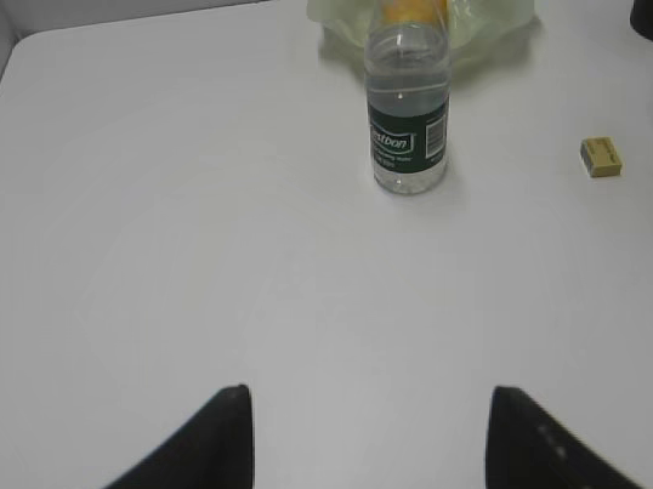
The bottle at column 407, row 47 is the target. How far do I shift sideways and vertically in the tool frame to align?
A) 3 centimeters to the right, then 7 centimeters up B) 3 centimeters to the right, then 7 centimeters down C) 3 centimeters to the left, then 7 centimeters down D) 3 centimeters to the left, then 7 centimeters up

A

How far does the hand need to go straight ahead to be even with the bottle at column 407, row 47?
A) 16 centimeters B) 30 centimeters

B

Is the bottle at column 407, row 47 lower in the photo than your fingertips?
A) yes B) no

B

